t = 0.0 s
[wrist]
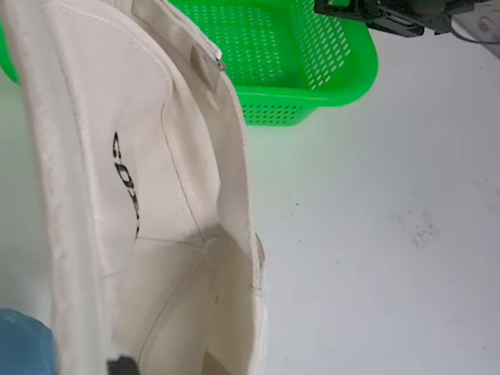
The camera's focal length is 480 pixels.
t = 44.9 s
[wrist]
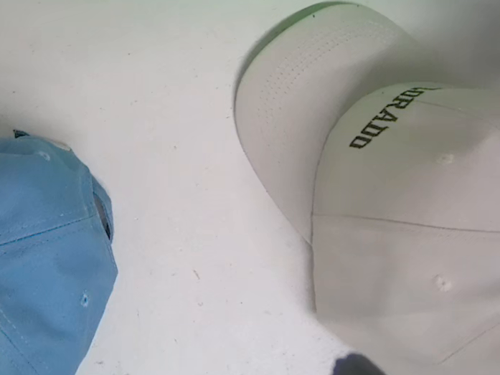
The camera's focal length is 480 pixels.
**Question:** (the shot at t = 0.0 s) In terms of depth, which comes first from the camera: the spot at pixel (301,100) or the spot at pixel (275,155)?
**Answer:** spot at pixel (301,100)

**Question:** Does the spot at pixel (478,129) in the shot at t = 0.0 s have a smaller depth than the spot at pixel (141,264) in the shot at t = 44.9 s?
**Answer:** No.

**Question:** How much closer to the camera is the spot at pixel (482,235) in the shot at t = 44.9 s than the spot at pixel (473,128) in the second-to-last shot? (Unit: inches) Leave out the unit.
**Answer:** 13.2

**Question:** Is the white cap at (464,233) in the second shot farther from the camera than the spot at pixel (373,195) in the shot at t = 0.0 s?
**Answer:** No.

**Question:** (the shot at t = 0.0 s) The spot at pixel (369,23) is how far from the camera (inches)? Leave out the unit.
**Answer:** 19.3

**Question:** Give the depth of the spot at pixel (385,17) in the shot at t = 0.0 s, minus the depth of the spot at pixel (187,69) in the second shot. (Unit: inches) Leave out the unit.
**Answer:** 3.7

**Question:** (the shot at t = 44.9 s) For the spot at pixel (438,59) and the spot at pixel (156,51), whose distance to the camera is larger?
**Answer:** spot at pixel (438,59)

